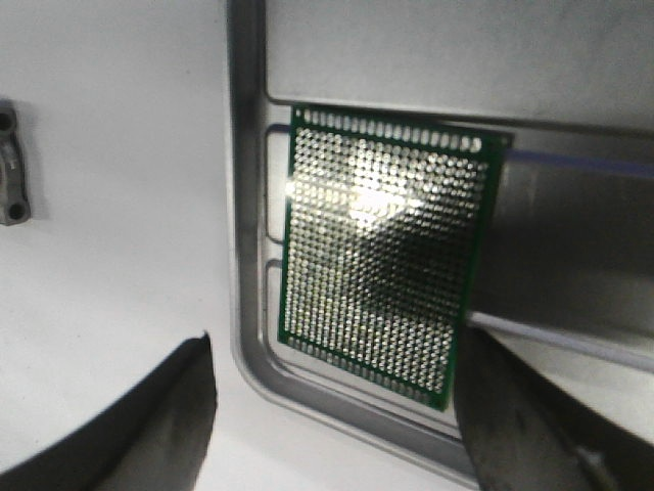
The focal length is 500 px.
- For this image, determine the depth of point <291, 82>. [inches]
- 5.7 in
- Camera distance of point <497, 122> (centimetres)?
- 11.9 cm
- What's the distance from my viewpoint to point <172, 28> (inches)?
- 6.5 in
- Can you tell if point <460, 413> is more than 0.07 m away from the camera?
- Yes
